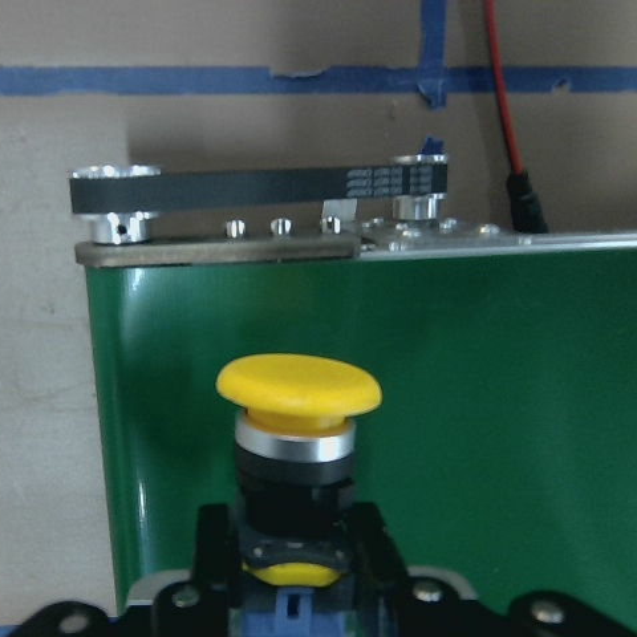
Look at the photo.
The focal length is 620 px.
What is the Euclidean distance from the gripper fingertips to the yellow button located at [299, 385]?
47 mm
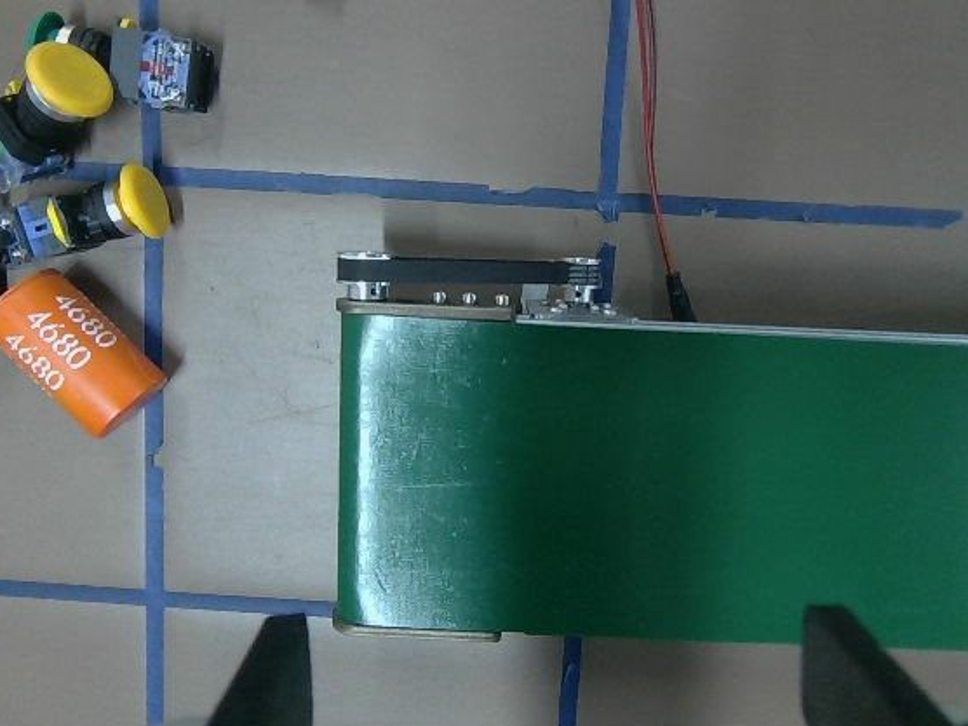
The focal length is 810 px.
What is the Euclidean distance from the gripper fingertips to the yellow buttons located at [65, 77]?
339 mm
